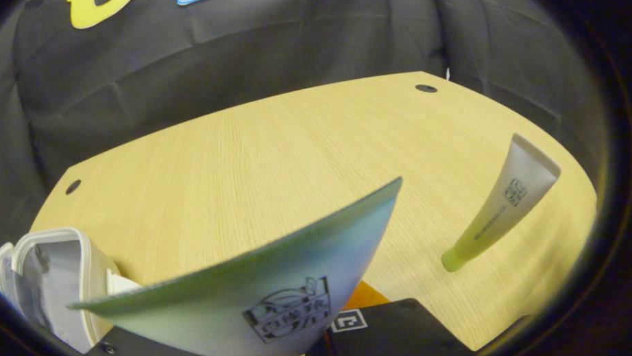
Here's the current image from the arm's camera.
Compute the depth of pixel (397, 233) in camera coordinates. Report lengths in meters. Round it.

Roughly 0.21 m.

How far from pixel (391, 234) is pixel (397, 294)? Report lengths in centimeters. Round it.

I get 7 cm.

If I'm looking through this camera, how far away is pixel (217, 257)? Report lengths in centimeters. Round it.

Its depth is about 19 cm.

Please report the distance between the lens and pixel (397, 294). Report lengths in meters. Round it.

The camera is 0.16 m from pixel (397, 294).

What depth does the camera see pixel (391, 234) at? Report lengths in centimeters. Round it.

Pixel (391, 234) sits about 21 cm away.

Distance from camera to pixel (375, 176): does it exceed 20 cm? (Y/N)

Y

